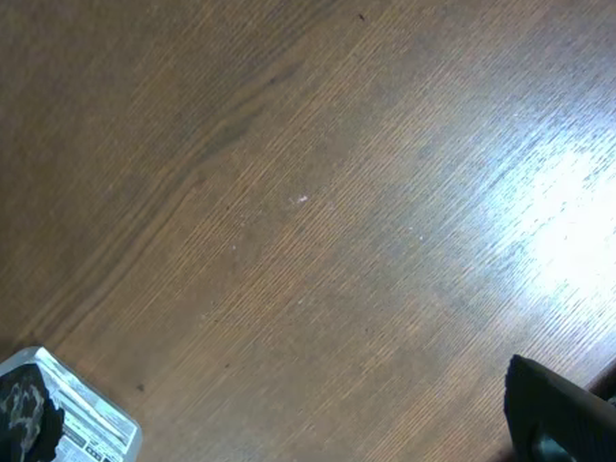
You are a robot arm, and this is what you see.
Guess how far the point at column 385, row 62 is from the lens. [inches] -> 11.7 inches.
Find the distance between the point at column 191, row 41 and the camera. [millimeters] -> 283 millimeters.
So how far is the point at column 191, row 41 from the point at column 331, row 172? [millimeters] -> 127 millimeters.
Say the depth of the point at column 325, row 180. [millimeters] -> 306 millimeters.
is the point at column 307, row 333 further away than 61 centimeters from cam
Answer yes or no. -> No.
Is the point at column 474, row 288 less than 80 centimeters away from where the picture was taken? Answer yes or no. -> Yes.
